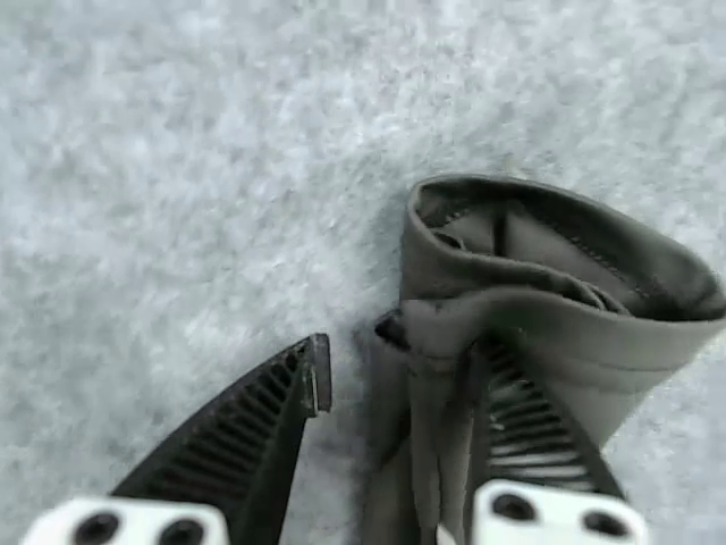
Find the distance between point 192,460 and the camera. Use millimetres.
That's 87 millimetres.

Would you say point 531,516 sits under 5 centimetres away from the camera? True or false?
False.

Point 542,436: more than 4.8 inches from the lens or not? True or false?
False.

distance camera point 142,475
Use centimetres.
Around 8.3 centimetres.

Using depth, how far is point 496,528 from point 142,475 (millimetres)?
roughly 55 millimetres

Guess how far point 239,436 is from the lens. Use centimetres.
Roughly 9.5 centimetres.

